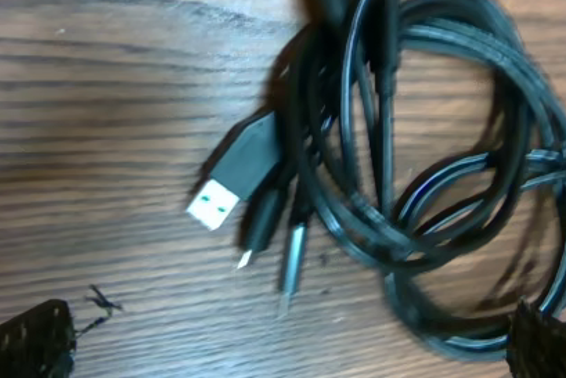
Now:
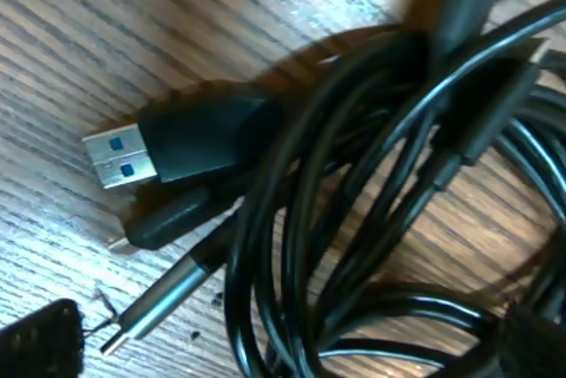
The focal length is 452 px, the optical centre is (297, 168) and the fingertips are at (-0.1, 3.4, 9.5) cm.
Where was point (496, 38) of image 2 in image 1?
out of view
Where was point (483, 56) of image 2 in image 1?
[361, 9]
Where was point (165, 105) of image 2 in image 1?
[213, 159]
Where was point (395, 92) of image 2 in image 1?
[332, 62]
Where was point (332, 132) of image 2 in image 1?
[315, 109]
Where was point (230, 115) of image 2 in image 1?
[255, 137]
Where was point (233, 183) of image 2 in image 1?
[284, 173]
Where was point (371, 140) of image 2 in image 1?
[338, 98]
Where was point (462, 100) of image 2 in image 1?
[369, 39]
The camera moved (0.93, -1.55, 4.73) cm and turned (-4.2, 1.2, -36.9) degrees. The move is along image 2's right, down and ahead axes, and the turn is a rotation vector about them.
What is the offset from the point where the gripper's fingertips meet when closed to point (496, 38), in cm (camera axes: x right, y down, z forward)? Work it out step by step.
Same point in image 1: out of view, so can't triangulate
Estimated depth: about 8.7 cm
Right of the camera = (x - centre x) * depth / focal length = (496 - 297) * 8.7 / 452 = 3.8 cm
Down from the camera = (y - centre y) * depth / focal length = (38 - 168) * 8.7 / 452 = -2.5 cm
Offset = (right, down, depth) - fingertips = (3.8, -2.5, 8.7) - (-0.1, 3.4, 9.5) = (3.9, -5.9, -0.8) cm
Between the fingers? no
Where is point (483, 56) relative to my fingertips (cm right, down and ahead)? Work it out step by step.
Same point in image 1: (361, 9)
Lens distortion: small
Corrected for the turn = (361, 9) rotated by (4.2, -1.2, 36.9) degrees = (448, 43)
Disparity in x = 448 - 483 = -35 px
Pixels from centre = 448 - 297 = 151 px
Depth = (focal length * move right - pixels from centre * move ahead) / disparity = (452 * 0.93 - 151 * 4.73) / (-35) = (420.36 - 714.23) / (-35) = -293.87 / (-35) = 8.4 cm
Right of the camera = (x - centre x) * depth / focal length = (483 - 297) * 8.4 / 452 = 3.5 cm
Down from the camera = (y - centre y) * depth / focal length = (56 - 168) * 8.4 / 452 = -2.1 cm
Offset = (right, down, depth) - fingertips = (3.5, -2.1, 8.4) - (-0.1, 3.4, 9.5) = (3.6, -5.5, -1.1) cm
Between the fingers? no
